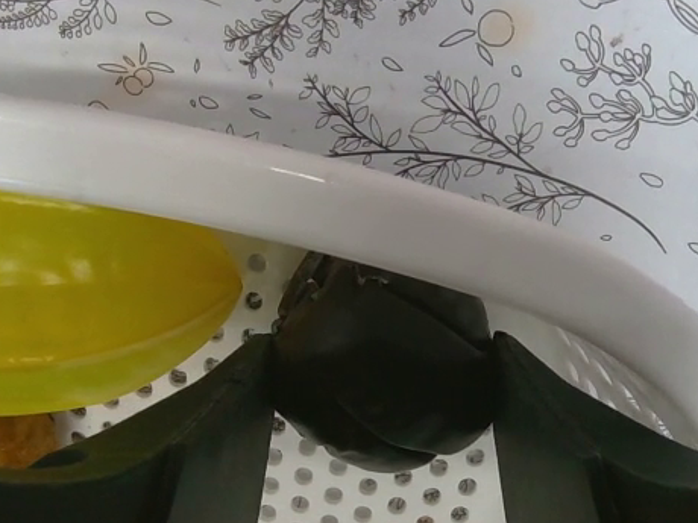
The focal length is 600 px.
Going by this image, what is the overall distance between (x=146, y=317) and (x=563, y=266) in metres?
0.094

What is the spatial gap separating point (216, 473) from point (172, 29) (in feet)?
0.375

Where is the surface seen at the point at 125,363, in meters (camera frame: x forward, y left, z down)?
(0.140, 0.051, 0.023)

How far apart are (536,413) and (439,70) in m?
0.093

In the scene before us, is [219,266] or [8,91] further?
[8,91]

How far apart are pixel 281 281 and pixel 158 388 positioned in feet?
0.180

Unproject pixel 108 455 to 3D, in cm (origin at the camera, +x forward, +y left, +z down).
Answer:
(7.7, 3.0, 2.5)

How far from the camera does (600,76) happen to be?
149mm

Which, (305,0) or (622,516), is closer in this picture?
(622,516)

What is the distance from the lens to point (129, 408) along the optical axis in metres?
0.193

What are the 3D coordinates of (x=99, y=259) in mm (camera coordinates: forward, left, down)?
(131, 53, 0)

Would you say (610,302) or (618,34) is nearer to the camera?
(610,302)

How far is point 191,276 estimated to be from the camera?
5.57 inches

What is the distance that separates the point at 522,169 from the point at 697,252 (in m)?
0.056

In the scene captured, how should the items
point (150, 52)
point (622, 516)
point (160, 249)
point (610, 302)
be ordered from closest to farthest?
point (622, 516) < point (610, 302) < point (160, 249) < point (150, 52)

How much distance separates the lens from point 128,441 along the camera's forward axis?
8.3 cm

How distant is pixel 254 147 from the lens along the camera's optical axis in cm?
8.1

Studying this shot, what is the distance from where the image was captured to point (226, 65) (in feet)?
0.517

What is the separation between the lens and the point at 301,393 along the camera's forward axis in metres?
0.127

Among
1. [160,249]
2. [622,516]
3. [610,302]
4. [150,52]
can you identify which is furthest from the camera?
[150,52]

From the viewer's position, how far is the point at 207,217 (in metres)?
0.082

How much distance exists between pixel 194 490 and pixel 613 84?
13.5 cm

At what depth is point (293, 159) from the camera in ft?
0.264
